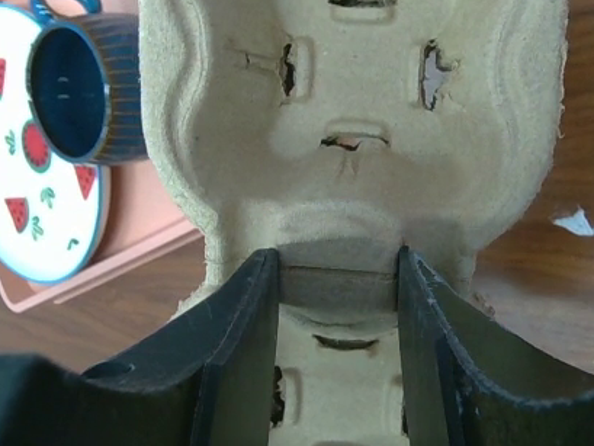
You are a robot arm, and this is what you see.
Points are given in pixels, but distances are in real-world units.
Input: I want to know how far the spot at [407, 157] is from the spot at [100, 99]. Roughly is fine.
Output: 249 millimeters
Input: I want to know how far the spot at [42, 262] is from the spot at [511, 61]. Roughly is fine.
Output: 424 millimeters
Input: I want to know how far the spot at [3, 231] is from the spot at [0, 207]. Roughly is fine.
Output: 21 millimeters
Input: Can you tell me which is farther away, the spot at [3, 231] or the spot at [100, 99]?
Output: the spot at [3, 231]
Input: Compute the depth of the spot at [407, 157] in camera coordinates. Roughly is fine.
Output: 162 millimeters
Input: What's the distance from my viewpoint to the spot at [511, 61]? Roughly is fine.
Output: 128 millimeters
